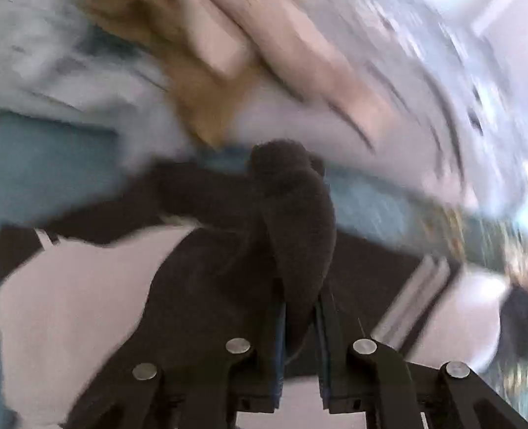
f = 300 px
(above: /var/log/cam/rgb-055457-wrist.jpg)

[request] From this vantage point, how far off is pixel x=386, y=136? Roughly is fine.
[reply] Looks like 35 centimeters.
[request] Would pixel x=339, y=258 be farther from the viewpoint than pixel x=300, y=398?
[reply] yes
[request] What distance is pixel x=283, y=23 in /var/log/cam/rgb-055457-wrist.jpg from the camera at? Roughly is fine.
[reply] Looks like 28 centimeters.
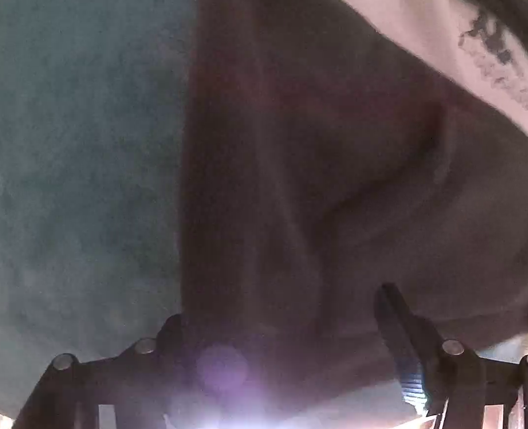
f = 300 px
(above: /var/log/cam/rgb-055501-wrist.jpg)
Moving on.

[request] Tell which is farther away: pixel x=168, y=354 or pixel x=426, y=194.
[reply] Pixel x=426, y=194 is the farther one.
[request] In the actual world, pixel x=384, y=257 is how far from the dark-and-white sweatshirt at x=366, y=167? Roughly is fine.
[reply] That's roughly 5 centimeters.
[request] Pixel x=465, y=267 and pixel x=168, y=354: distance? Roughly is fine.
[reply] Close to 19 centimeters.
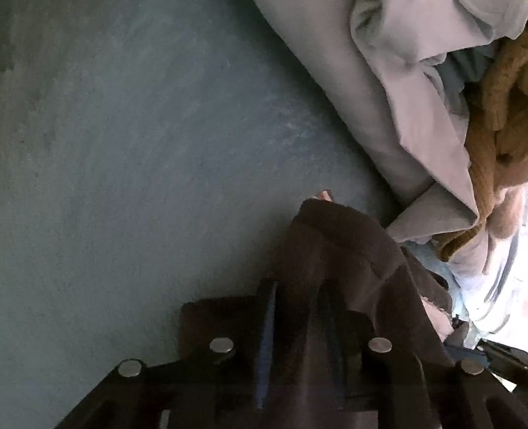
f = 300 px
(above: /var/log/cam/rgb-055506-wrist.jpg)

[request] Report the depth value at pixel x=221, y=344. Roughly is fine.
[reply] 8 centimeters, roughly.
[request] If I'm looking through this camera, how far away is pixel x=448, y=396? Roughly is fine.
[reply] It's about 6 centimeters away.
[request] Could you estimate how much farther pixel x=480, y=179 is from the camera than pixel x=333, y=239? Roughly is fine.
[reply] About 8 centimeters.
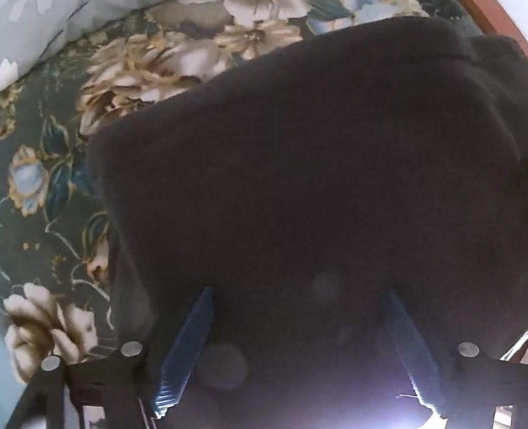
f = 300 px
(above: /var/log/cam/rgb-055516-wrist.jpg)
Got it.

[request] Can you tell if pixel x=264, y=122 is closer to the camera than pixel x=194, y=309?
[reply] no
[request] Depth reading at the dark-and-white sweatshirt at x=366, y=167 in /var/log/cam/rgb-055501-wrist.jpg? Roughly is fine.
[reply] 14 centimeters, roughly.
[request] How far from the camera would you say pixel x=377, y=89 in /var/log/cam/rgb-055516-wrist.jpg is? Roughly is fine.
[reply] I'd estimate 14 centimeters.
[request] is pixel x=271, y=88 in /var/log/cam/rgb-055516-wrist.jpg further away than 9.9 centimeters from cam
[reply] yes
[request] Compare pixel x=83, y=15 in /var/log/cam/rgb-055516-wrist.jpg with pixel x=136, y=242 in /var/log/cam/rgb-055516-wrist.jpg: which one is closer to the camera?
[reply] Pixel x=136, y=242 in /var/log/cam/rgb-055516-wrist.jpg, I think.
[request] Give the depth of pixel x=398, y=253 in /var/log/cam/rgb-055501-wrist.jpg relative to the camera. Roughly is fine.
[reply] Somewhere near 15 centimeters.
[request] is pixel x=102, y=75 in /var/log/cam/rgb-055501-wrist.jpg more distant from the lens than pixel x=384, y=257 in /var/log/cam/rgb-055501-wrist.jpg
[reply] no
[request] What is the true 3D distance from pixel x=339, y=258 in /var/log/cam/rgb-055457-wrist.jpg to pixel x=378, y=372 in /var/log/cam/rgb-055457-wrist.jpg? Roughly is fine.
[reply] Around 24 centimeters, point to point.
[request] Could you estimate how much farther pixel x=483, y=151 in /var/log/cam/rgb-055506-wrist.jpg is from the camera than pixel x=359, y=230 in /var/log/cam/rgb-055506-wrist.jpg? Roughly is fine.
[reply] It's 8 centimeters deeper.
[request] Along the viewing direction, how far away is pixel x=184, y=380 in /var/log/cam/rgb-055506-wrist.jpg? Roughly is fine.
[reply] About 7 centimeters.
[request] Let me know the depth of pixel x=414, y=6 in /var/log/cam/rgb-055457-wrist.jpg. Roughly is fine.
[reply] Pixel x=414, y=6 in /var/log/cam/rgb-055457-wrist.jpg sits about 67 centimeters away.
